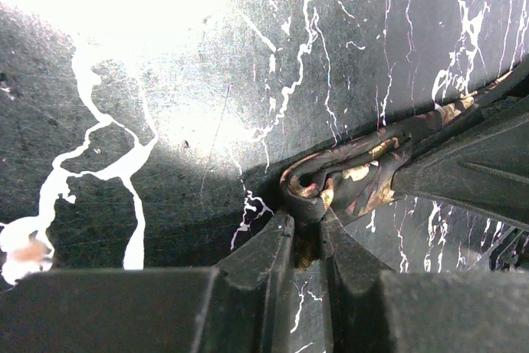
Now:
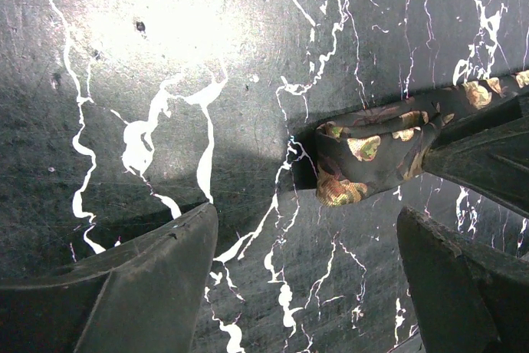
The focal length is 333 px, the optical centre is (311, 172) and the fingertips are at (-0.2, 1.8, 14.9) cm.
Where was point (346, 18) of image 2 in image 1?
[314, 36]
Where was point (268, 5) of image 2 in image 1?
[211, 30]
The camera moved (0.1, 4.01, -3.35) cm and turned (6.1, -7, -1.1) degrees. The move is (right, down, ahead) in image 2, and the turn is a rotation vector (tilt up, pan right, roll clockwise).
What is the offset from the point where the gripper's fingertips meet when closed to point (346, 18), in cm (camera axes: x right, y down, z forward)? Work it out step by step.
Same point in image 1: (314, 36)
Lens distortion: small
With the camera's turn undone = (314, 36) rotated by (-6.1, 7, 1.1) degrees = (356, 75)
Parallax in y = 75 - 18 = 57 px
Pixels from centre = 75 - 172 = -97 px
Depth = (focal length × move down - pixels from centre × move ahead) / parallax = (333 × 4.01 - (-97) × (-3.35)) / 57 = (1335.33 - 324.95) / 57 = 1010.38 / 57 = 17.7 cm
Right of the camera = (x - centre x) × depth / focal length = (346 - 311) × 17.7 / 333 = 1.9 cm
Down from the camera = (y - centre y) × depth / focal length = (18 - 172) × 17.7 / 333 = -8.2 cm
From the fingertips = (right, down, depth) - fingertips = (1.9, -8.2, 17.7) - (-0.2, 1.8, 14.9) = (2.1, -10.0, 2.8) cm
Would closing now pinch that exact spot? no
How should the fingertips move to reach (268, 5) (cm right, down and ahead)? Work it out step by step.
Same point in image 1: (211, 30)
Lens distortion: small
With the camera's turn undone = (211, 30) rotated by (-6.1, 7, 1.1) degrees = (259, 72)
Parallax in y = 72 - 5 = 67 px
Pixels from centre = 72 - 172 = -100 px
Depth = (focal length × move down - pixels from centre × move ahead) / parallax = (333 × 4.01 - (-100) × (-3.35)) / 67 = (1335.33 - 335) / 67 = 1000.33 / 67 = 14.9 cm
Right of the camera = (x - centre x) × depth / focal length = (268 - 311) × 14.9 / 333 = -1.9 cm
Down from the camera = (y - centre y) × depth / focal length = (5 - 172) × 14.9 / 333 = -7.5 cm
From the fingertips = (right, down, depth) - fingertips = (-1.9, -7.5, 14.9) - (-0.2, 1.8, 14.9) = (-1.7, -9.3, 0.0) cm
Would closing now pinch that exact spot? no
